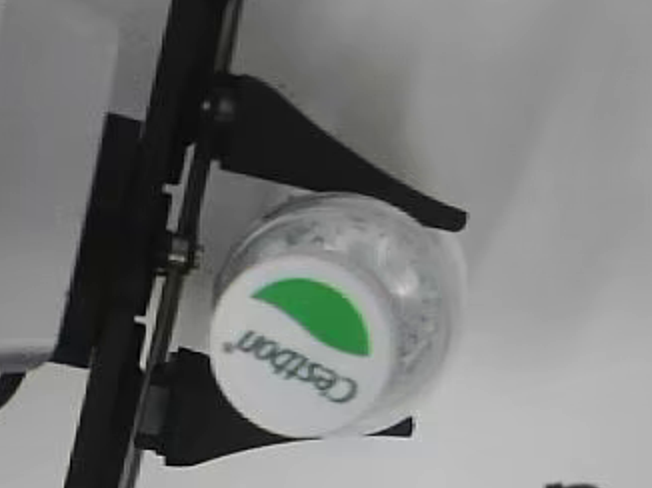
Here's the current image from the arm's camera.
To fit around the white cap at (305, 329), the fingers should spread thirty millimetres.
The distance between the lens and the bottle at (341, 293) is one hundred sixty-one millimetres.
